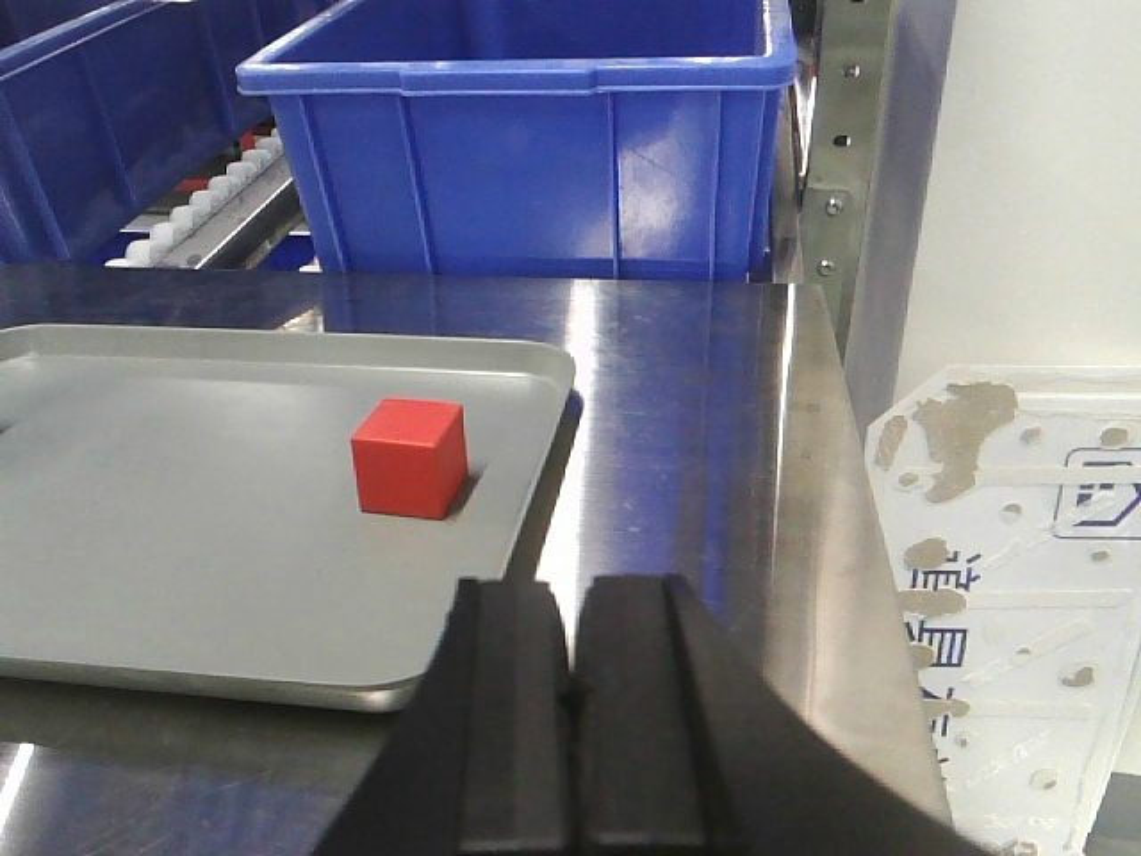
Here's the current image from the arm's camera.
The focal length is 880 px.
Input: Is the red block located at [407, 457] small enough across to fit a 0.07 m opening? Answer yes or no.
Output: Yes.
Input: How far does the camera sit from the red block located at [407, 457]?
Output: I'd say 0.341 m.
